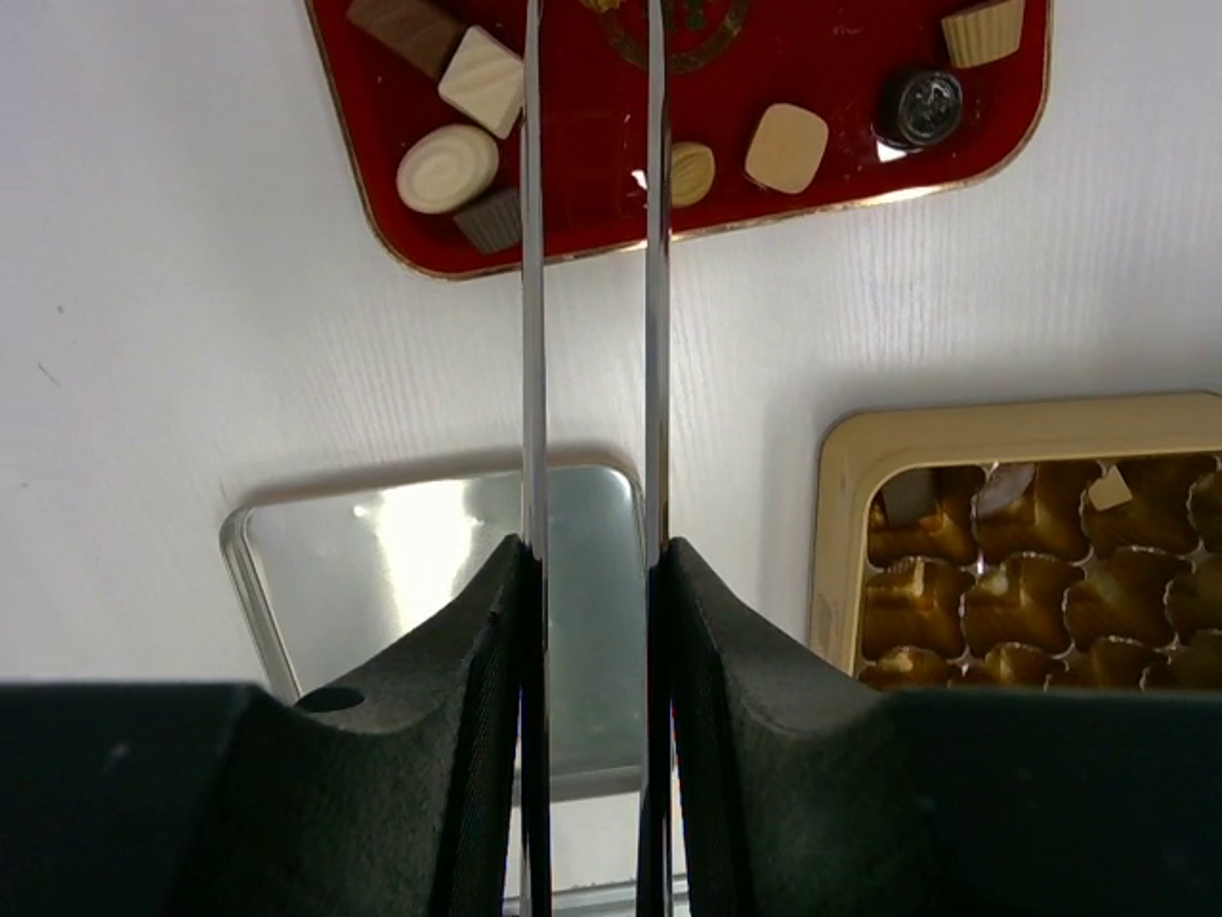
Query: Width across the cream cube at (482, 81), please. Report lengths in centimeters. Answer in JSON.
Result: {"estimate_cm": 2.6}
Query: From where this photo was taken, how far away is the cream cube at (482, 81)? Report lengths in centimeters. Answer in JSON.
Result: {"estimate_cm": 25.0}
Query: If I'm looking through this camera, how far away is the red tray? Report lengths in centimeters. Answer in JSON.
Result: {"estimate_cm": 26.2}
